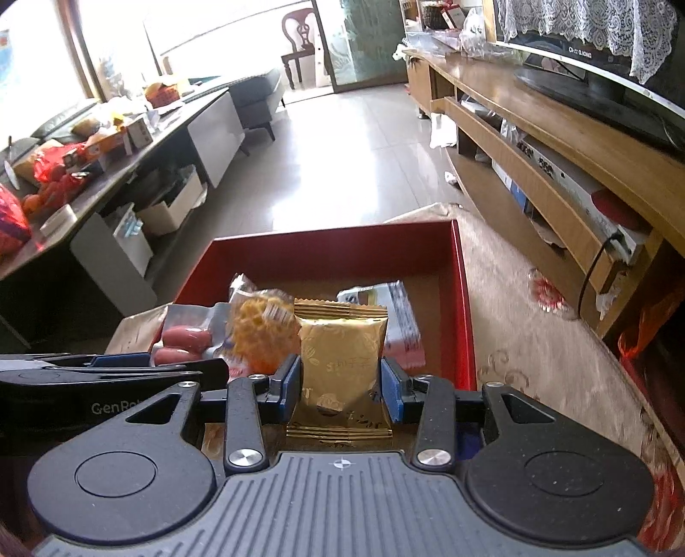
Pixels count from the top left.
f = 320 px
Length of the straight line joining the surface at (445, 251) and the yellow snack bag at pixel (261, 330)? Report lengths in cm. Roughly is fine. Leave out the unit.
19
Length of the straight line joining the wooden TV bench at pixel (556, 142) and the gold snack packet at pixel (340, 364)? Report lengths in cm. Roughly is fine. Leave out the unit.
37
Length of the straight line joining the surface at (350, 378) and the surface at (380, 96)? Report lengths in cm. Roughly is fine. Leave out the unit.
219
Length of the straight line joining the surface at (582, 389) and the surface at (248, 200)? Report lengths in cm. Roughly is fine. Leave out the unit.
114
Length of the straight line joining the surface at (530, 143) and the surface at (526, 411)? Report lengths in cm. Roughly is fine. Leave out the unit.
51
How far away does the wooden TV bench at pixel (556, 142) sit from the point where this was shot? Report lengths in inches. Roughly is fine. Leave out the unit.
12
